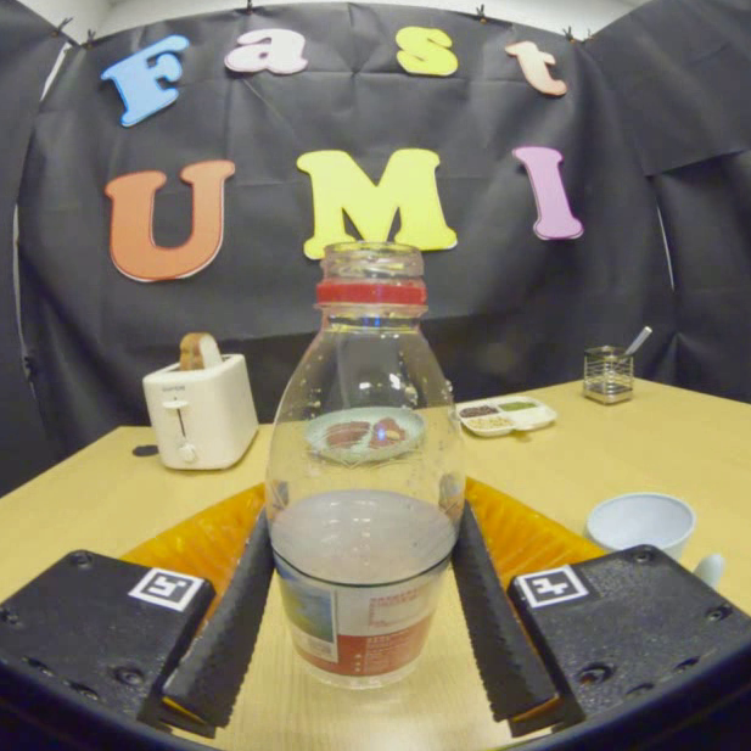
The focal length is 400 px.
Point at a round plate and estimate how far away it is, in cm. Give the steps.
Location: (358, 433)
Edges: (308, 439), (422, 430)
Apparent size = sqrt((422 - 308)**2 + (439 - 430)**2) = 114 px
Actual size ~ 2.9 cm
Depth = focal length * actual size / apparent size = 400 * 2.9 / 114 = 10.2 cm
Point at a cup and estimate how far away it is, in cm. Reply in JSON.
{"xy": [639, 519], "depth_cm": 17.8}
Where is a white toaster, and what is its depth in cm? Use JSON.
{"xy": [201, 397], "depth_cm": 48.7}
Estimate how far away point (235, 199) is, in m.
0.79
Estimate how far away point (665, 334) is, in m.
0.95
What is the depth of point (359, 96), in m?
0.84
